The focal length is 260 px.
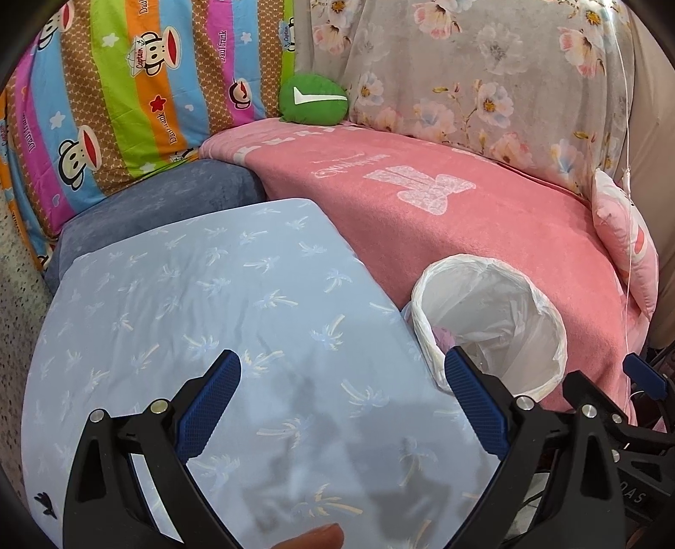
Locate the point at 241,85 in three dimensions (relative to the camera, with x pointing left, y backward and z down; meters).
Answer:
(0.425, -0.866, -0.826)

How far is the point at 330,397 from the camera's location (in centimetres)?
24.7

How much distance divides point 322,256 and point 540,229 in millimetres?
490

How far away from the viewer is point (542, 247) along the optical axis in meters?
0.406

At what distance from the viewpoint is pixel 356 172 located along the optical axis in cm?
59.5

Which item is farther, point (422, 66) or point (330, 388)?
point (422, 66)

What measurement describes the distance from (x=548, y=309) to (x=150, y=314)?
60.4 centimetres

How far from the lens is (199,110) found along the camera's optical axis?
794 mm

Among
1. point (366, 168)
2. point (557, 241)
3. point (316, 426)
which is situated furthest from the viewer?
point (366, 168)

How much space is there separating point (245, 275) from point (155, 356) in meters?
0.181

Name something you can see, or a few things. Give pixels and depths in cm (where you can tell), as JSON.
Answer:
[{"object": "green round plush", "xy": [314, 99], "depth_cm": 105.8}, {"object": "floral cover", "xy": [486, 71]}, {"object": "blue cushion", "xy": [210, 304], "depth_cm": 33.2}, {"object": "striped cartoon quilt", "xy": [125, 84]}, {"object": "bin", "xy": [545, 334], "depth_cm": 30.5}]

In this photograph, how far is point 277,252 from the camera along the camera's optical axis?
0.424m

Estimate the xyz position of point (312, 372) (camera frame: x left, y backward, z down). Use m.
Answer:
(0.027, -0.268, 0.106)

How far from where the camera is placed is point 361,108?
3.538ft

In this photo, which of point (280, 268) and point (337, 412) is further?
point (280, 268)

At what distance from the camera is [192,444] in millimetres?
62

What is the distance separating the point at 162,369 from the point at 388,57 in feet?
4.116

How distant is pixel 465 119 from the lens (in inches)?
31.39
